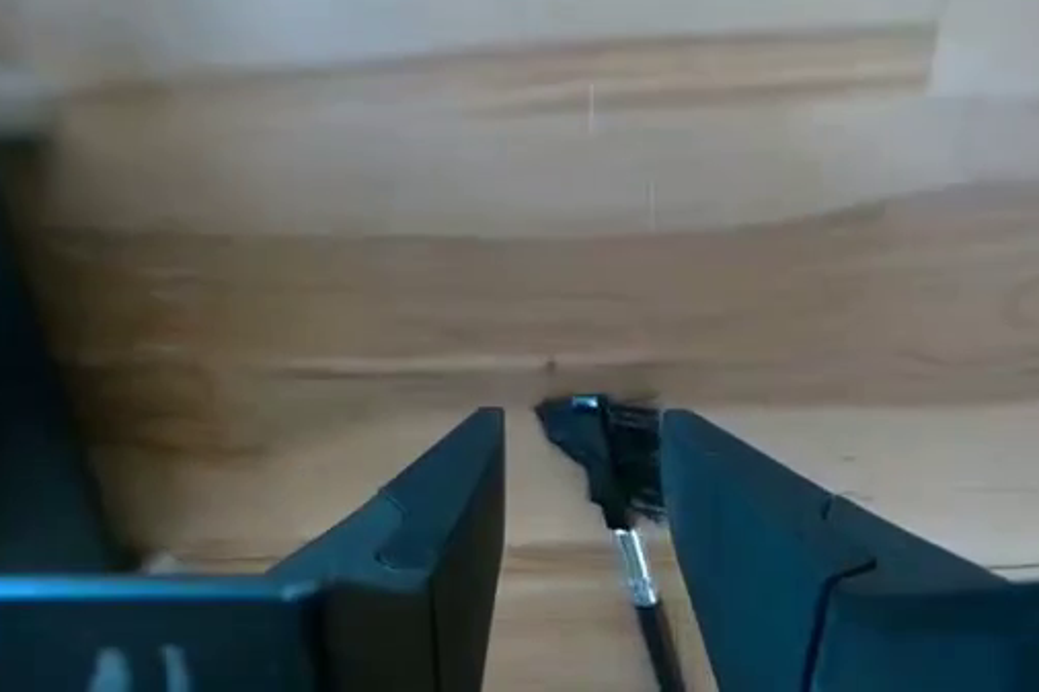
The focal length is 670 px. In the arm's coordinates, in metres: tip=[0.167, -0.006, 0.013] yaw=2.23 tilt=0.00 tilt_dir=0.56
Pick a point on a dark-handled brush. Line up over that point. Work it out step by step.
Dark-handled brush: pixel (602, 432)
Spot straight below the gripper: (583, 381)
Offset right in the picture ≈ 0.003 m
Offset up in the picture ≈ -0.009 m
Picture right, in the arm's axes = (cos(yaw), sin(yaw)) = (cos(2.23), sin(2.23)) = (-0.612, 0.790)
Picture up, in the arm's axes = (-sin(yaw), cos(yaw)) = (-0.790, -0.612)
Move = offset right × picture right + offset up × picture up = 0.003 × (-0.612, 0.790) + (-0.009) × (-0.790, -0.612) = (0.005, 0.008) m
Target = tip + move = (0.167, -0.006) + (0.005, 0.008) = (0.172, 0.002) m
Length of the move = √(0.005² + 0.008²) = 0.009 m
Already lined up (within 0.02 m)? 0.009 < 0.02, so yes
